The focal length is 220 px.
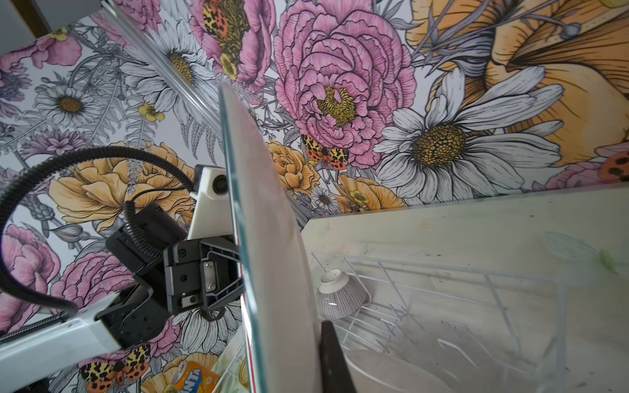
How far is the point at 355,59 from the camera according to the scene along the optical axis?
404 millimetres

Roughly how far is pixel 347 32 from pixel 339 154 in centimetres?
27.0

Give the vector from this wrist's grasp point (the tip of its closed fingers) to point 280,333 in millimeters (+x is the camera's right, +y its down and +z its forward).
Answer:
(-6, -19, -35)

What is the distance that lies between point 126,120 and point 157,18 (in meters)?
0.29

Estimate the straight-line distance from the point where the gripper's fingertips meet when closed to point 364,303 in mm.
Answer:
409

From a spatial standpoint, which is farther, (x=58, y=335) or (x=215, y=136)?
(x=215, y=136)

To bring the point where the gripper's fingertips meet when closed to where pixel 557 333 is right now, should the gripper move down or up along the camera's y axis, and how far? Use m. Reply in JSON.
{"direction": "down", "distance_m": 0.084}

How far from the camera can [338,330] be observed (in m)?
0.46

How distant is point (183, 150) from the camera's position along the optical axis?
2.545ft

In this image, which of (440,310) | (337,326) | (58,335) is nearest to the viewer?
(58,335)

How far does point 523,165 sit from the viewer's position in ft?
1.23

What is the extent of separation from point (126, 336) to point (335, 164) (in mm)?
556

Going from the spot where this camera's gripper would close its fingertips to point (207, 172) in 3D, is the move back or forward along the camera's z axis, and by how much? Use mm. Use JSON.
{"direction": "forward", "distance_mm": 138}

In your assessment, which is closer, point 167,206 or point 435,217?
point 435,217

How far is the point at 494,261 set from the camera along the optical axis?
34.8 cm

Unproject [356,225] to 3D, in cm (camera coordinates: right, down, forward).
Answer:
(14.7, 5.1, 67.6)

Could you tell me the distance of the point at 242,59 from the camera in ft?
1.85

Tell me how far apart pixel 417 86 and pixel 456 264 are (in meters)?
0.30

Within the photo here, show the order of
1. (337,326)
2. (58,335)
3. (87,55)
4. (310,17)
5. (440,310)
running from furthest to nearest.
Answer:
(87,55) > (337,326) > (310,17) > (440,310) > (58,335)

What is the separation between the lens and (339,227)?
2.402 ft

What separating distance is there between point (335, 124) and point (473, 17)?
0.972 ft

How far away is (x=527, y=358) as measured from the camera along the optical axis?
0.835 feet

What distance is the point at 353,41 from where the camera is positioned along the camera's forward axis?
0.39m

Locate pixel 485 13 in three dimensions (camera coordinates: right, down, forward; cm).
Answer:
(22.1, -22.9, 27.6)

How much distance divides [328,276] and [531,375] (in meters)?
0.31

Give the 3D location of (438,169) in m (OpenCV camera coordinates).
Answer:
(0.277, -0.077, 0.468)

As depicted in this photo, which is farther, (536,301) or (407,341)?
(407,341)
